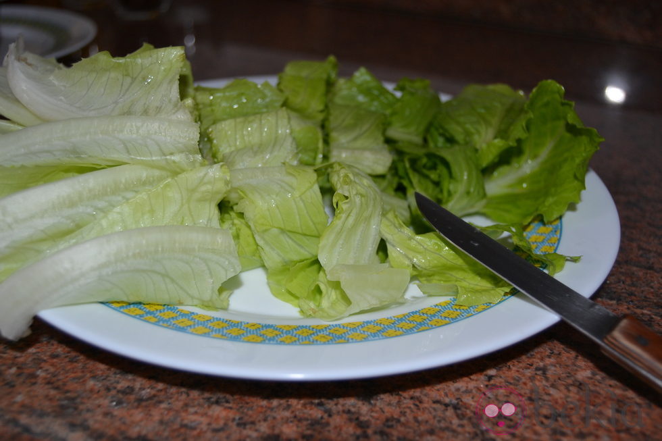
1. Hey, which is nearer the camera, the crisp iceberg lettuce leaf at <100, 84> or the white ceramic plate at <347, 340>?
white ceramic plate
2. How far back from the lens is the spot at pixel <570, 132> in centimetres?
43.7
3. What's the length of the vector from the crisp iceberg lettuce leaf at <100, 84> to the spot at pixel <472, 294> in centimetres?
19.9
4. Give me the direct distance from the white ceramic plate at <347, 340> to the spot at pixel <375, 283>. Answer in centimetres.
3.6
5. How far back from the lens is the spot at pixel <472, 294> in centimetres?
35.8
